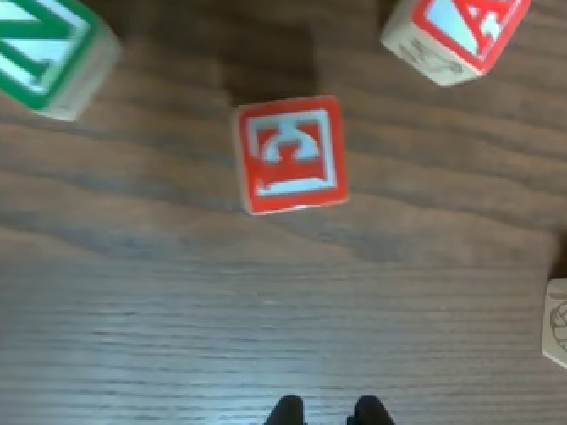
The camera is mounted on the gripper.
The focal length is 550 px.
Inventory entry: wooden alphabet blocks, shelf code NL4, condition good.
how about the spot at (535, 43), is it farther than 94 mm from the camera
yes

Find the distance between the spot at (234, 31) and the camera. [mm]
about 179 mm

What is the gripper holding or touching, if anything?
Nothing

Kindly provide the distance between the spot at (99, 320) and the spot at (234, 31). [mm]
about 103 mm

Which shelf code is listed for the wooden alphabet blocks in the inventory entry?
The shelf code listed is NL4.

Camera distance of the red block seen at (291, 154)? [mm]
about 154 mm

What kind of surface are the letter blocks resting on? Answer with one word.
Wood

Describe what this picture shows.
Several toy blocks, some with red or green faces showing letters, are spread out on a brown wooden surface, with two dark gripper tips at the bottom edge.

